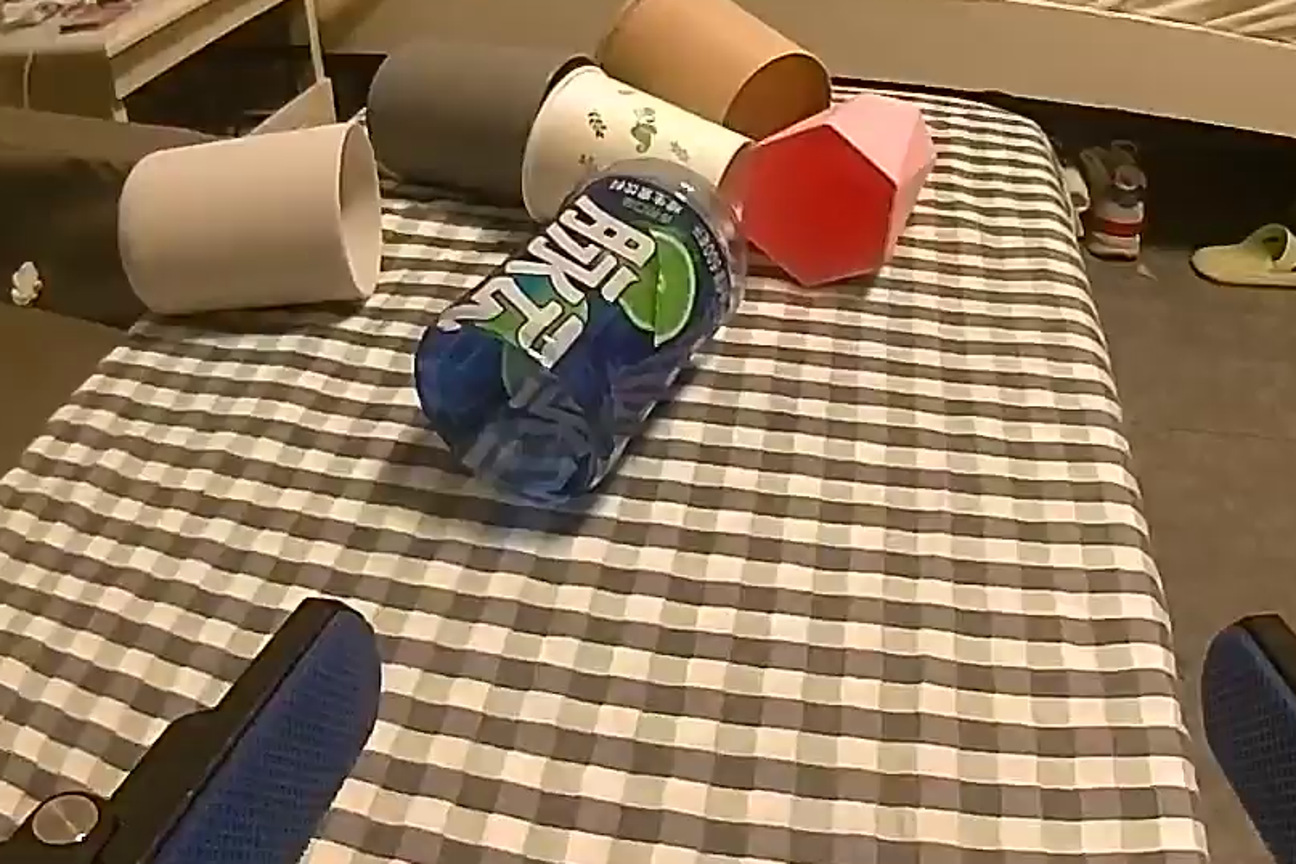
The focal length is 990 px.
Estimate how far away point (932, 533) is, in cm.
28.9
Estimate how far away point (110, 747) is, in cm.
19.9
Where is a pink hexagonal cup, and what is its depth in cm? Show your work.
Location: (827, 193)
Endpoints: (807, 119), (876, 268)
Span in the image = sqrt((876 - 807)^2 + (268 - 119)^2) = 164 px
Real span: about 6.4 cm
Distance = focal length * real span / span in the image = 990 * 6.4 / 164 = 38.6 cm
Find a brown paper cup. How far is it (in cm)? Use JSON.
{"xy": [676, 40], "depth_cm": 43.8}
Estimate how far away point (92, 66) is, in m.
0.82
